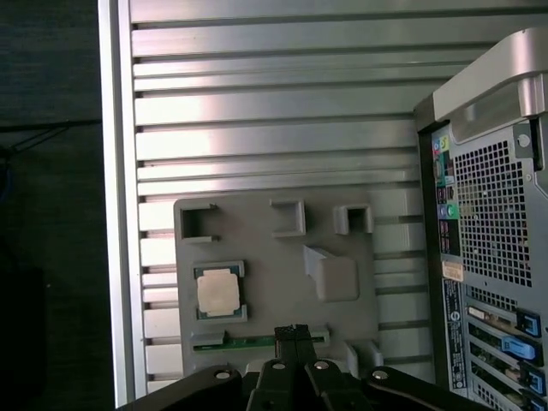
**Depth reading at the green memory stick located at 241,342 in centimeters? Digits only.**
36.0

**Where along the depth axis is the spot at 415,129, counting from the camera in centimeters? Digits only.**
39.0

**Does the gap between the lens and the spot at 510,294 exceed 11 cm? (yes/no)**
yes

**Quick check: how far is the green memory stick located at 241,342 from the spot at 415,129 in centimeters? Digits only.**
30.7

**Which is the more distant of the spot at 62,248 and the spot at 260,340?**
spot at 62,248

**What's the length of the vector from the spot at 510,294 to the spot at 509,311 in centimeters? Digits only.**
1.8

**From where this photo was taken, how far away is the spot at 484,308 in centimeters? Digits only.**
31.6

